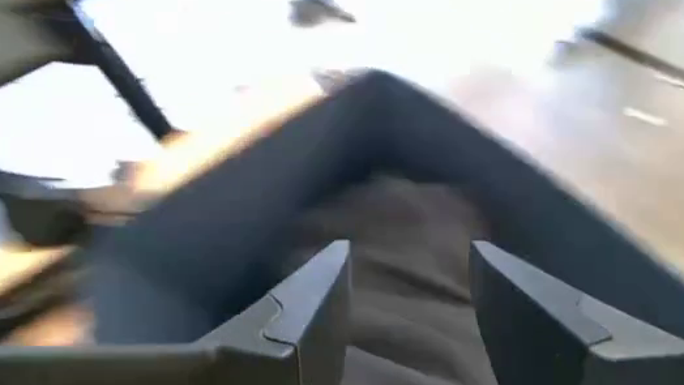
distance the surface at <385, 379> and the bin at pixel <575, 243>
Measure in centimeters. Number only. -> 14.4
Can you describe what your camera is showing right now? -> My two grey gripper jaws are pointing into a dark-sided container with brownish cloth-like material inside, and the bright surroundings are blurred.
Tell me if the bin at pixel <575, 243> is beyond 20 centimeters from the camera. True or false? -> True.
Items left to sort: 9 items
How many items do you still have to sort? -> I have 9 items left to sort.
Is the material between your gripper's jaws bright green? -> No, it's greyish brown.
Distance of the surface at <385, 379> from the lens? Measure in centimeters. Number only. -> 24.3
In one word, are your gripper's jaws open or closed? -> Open
